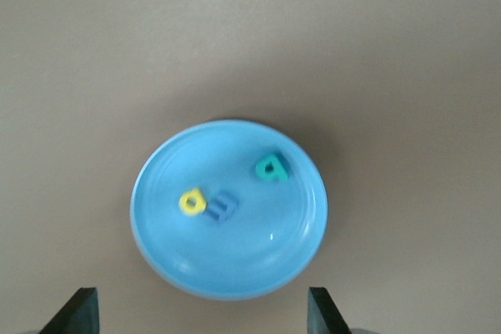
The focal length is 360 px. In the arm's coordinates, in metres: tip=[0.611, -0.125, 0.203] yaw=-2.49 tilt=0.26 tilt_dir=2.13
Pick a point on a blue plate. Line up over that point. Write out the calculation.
Blue plate: at (243, 250)
Going straight down, the gripper lands at: (220, 154)
Error right in the picture ≈ 0.023 m
Error up in the picture ≈ -0.112 m
Picture right, in the arm's axes = (cos(yaw), sin(yaw)) = (cos(-2.49), sin(-2.49)) = (-0.795, -0.606)
Picture up, in the arm's axes = (-sin(yaw), cos(yaw)) = (0.606, -0.795)
Move = error right * picture right + error up * picture up = 0.023 * (-0.795, -0.606) + (-0.112) * (0.606, -0.795) = (-0.086, 0.075) m
Goal = tip + move = (0.611, -0.125) + (-0.086, 0.075) = (0.525, -0.050) m
Length of the move = sqrt((-0.086)^2 + 0.075^2) = 0.114 m
Lined up before the move (within 0.02 m)? 0.114 >= 0.02, so no
